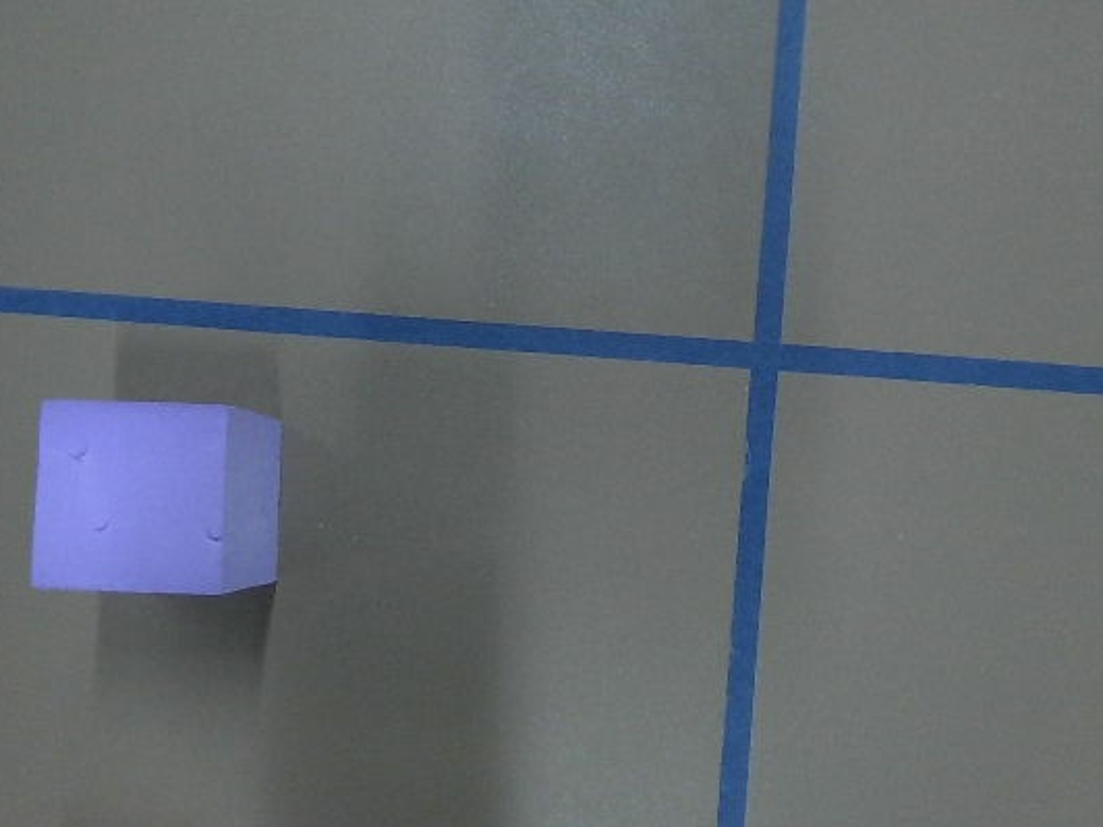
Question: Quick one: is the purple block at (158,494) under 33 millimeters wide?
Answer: no

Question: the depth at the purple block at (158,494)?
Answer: 302 millimeters

